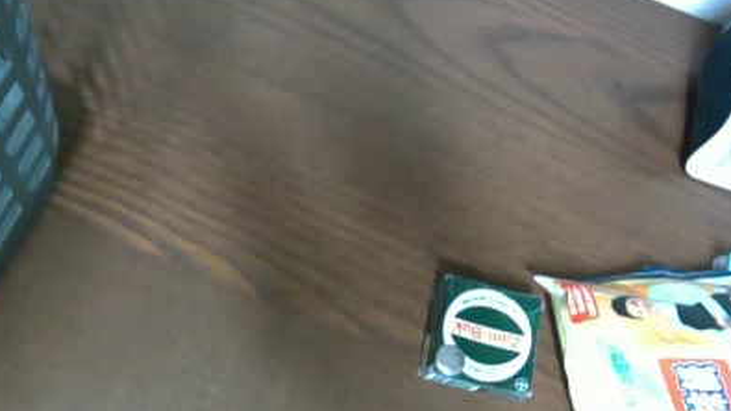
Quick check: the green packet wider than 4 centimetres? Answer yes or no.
yes
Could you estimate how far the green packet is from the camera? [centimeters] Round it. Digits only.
36
